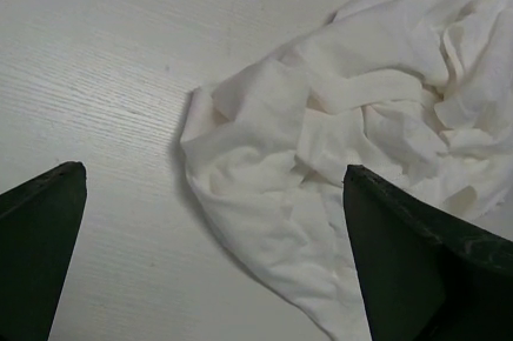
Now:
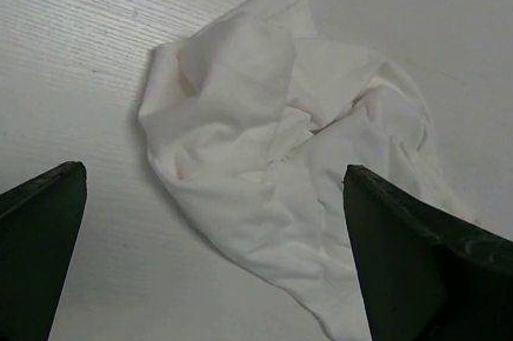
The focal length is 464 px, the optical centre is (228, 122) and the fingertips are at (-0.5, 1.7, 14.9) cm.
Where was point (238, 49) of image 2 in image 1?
[264, 85]
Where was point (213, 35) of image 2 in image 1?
[243, 75]
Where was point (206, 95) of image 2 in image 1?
[239, 120]
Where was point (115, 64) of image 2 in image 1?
[150, 107]
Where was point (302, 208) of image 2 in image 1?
[316, 230]
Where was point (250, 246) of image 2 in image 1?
[272, 259]
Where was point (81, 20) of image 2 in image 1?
[124, 71]
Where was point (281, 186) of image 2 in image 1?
[298, 207]
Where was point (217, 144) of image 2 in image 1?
[245, 164]
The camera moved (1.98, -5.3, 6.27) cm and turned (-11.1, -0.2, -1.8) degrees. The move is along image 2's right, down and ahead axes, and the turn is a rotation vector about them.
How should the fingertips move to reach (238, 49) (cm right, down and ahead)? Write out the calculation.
In image 1: (264, 85)
Lens distortion: small
Corrected for the turn = (264, 85) rotated by (11.1, 0.2, 1.8) degrees = (270, -7)
Shift in y = -7 - 49 = -56 px
Pixels from centre = -7 - 122 = -129 px
Depth = (focal length × move down - pixels from centre × move ahead) / shift = (464 × (-5.3) - (-129) × 6.27) / (-56) = (-2459.2 - (-808.83)) / (-56) = -1650.37 / (-56) = 29.5 cm
Right of the camera = (x - centre x) × depth / focal length = (238 - 228) × 29.5 / 464 = 0.6 cm
Down from the camera = (y - centre y) × depth / focal length = (49 - 122) × 29.5 / 464 = -4.6 cm
Offset = (right, down, depth) - fingertips = (0.6, -4.6, 29.5) - (-0.5, 1.7, 14.9) = (1.1, -6.3, 14.6) cm
Between the fingers? no
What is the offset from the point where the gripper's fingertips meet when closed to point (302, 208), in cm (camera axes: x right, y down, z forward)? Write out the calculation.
In image 1: (316, 230)
Lens distortion: small
Corrected for the turn = (316, 230) rotated by (11.1, 0.2, 1.8) degrees = (313, 141)
Shift in y = 141 - 208 = -67 px
Pixels from centre = 141 - 122 = 19 px
Depth = (focal length × move down - pixels from centre × move ahead) / shift = (464 × (-5.3) - 19 × 6.27) / (-67) = (-2459.2 - 119.13) / (-67) = -2578.33 / (-67) = 38.5 cm
Right of the camera = (x - centre x) × depth / focal length = (302 - 228) × 38.5 / 464 = 6.1 cm
Down from the camera = (y - centre y) × depth / focal length = (208 - 122) × 38.5 / 464 = 7.1 cm
Offset = (right, down, depth) - fingertips = (6.1, 7.1, 38.5) - (-0.5, 1.7, 14.9) = (6.6, 5.4, 23.6) cm
Between the fingers? no
